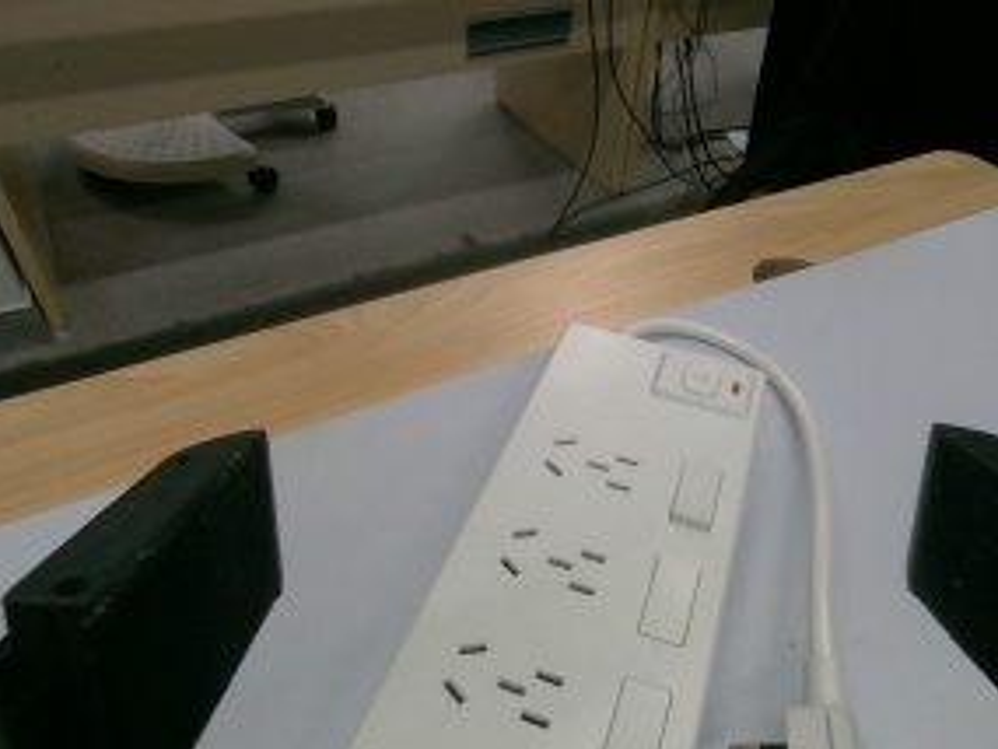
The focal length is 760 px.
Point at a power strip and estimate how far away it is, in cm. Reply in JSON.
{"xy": [558, 579], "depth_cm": 23.6}
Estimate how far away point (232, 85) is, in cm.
122.6
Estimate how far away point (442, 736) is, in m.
0.200
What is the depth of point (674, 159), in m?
1.827
